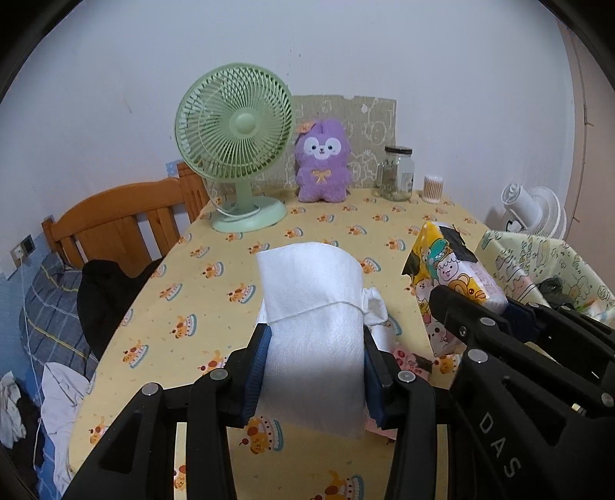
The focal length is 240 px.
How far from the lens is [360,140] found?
1.949 ft

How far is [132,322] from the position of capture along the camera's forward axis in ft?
0.85

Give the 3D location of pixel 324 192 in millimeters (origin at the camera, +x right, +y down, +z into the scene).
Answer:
(35, -188, 559)

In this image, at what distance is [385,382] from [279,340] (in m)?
0.05

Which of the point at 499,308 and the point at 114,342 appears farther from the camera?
the point at 114,342

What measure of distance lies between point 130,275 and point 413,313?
0.96 metres

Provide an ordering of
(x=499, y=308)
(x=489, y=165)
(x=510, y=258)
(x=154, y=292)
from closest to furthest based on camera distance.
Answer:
(x=499, y=308), (x=510, y=258), (x=154, y=292), (x=489, y=165)

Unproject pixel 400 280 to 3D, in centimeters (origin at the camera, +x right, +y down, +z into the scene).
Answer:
(12.6, 1.5, 31.4)

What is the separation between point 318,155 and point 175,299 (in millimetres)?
447

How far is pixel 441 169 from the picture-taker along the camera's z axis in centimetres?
63.8

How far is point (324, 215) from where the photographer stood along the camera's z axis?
1.670 ft

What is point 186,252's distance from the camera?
409 mm

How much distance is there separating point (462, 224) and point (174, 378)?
1.962ft

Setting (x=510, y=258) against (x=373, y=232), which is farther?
(x=373, y=232)

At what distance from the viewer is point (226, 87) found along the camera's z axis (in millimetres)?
280

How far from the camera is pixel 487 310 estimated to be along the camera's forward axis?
0.275ft

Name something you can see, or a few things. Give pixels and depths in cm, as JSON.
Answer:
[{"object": "white folded cloth roll", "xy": [313, 308], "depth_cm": 10.4}, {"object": "yellow tablecloth", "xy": [215, 292], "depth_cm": 31.1}]

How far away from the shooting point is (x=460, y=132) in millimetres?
561
